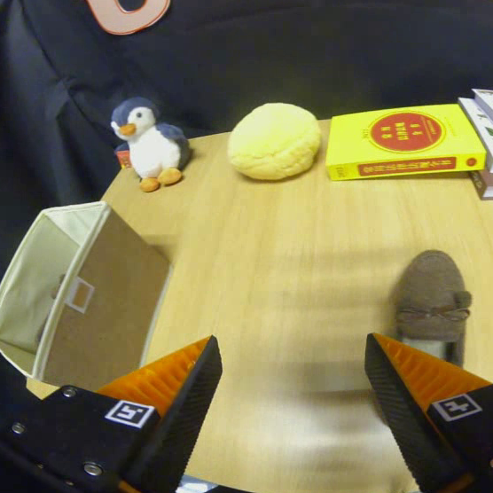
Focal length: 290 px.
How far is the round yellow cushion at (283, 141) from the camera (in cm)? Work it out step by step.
Actual size ≈ 16.2 cm
Opposite edges: (227, 141), (321, 141)
Size in pixels = 321 − 227 = 94 px
Distance = focal length × actual size / size in pixels = 290 × 16.2 / 94 = 50.0 cm
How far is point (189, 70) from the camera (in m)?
0.64
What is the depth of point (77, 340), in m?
0.23
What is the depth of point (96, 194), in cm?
93.7
